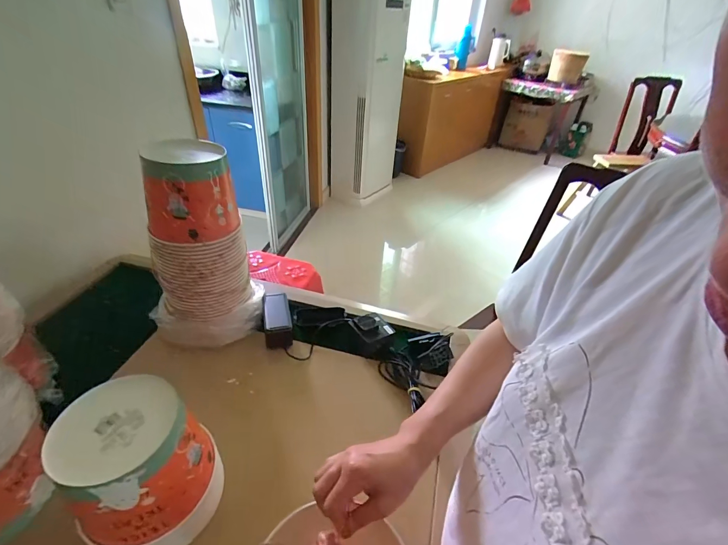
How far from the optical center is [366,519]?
0.364 m

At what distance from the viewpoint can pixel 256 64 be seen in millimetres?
2302

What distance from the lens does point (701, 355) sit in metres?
0.190

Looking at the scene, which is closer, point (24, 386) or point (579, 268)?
point (579, 268)

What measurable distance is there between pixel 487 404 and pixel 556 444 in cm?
15.6

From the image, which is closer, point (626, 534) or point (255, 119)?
point (626, 534)

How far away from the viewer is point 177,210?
585mm

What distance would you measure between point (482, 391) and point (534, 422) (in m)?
0.133

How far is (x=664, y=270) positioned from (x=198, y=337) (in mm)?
712

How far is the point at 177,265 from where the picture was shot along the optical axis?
62.6cm

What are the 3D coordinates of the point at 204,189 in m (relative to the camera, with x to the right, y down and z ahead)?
(-0.265, -0.138, 0.598)

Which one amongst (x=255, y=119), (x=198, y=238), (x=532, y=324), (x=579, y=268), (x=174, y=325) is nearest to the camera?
(x=579, y=268)

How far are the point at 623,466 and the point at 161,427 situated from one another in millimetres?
430

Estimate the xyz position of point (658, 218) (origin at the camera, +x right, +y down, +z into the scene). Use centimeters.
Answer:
(20.5, -3.8, 25.1)

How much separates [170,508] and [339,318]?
0.438 metres

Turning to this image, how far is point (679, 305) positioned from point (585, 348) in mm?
67

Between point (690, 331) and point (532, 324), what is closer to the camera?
point (690, 331)

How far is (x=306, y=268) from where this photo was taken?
4.017 ft

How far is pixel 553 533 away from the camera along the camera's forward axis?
0.238 metres

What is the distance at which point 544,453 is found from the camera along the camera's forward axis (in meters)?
0.270

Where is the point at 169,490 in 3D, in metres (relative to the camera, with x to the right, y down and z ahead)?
(-0.225, 0.252, 0.416)

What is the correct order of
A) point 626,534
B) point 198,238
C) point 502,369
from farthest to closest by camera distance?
1. point 198,238
2. point 502,369
3. point 626,534

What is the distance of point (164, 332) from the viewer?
706 millimetres
